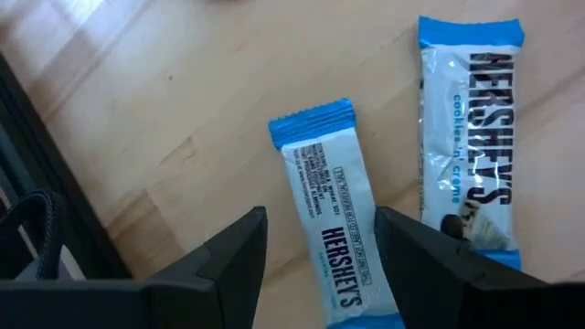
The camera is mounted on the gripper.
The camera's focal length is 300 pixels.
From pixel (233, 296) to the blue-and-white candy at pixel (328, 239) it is 5.2 centimeters.
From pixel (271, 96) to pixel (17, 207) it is 12.9 centimeters.
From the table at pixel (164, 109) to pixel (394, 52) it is 10.3 centimeters.
